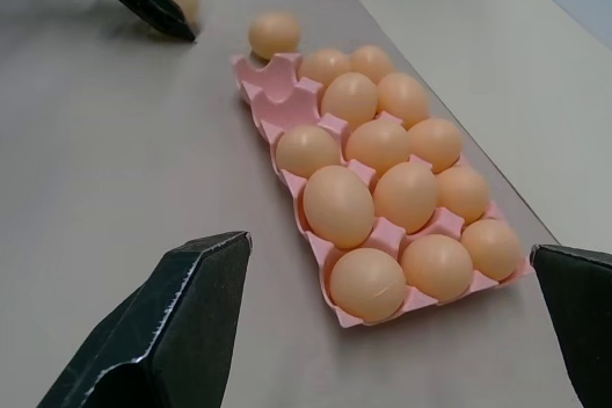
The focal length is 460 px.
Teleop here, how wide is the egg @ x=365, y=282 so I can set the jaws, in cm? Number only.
3.9
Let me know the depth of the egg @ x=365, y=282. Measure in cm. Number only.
22.5
